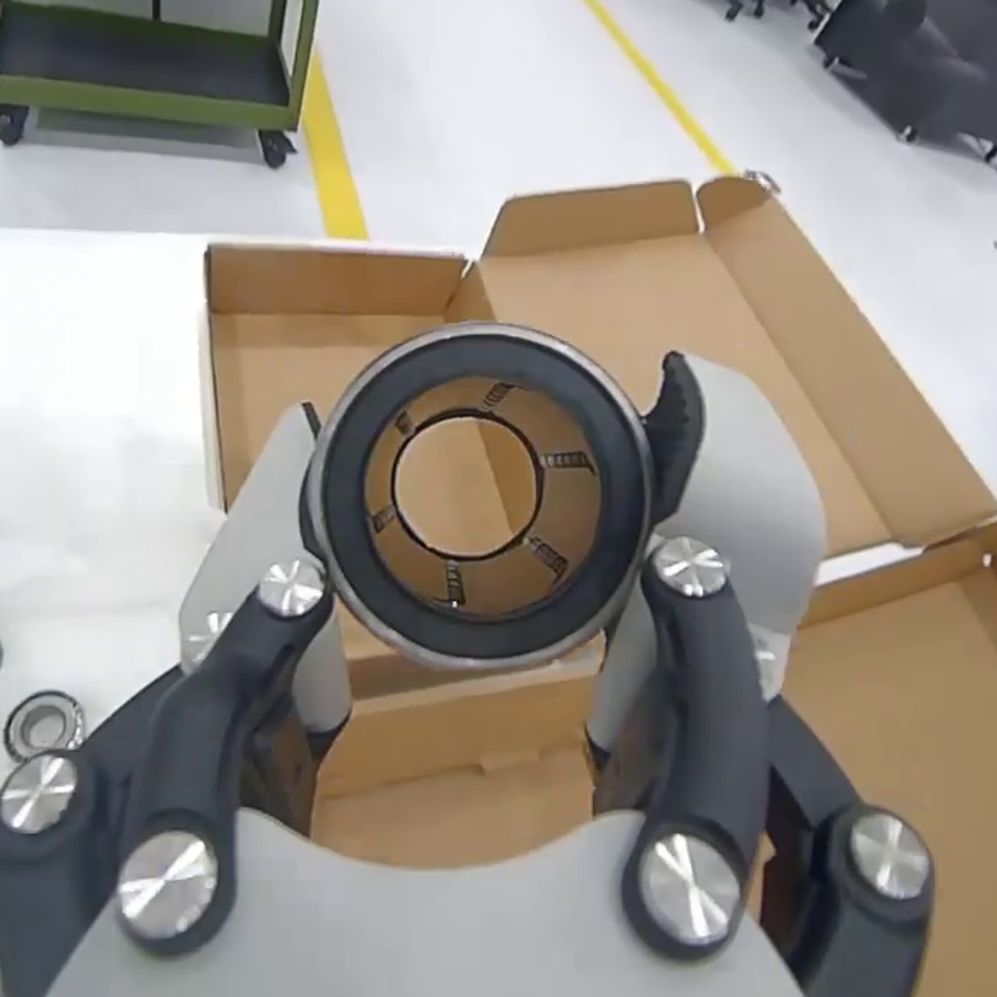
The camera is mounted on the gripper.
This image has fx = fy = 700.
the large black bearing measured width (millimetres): 49
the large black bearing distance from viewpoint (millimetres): 104
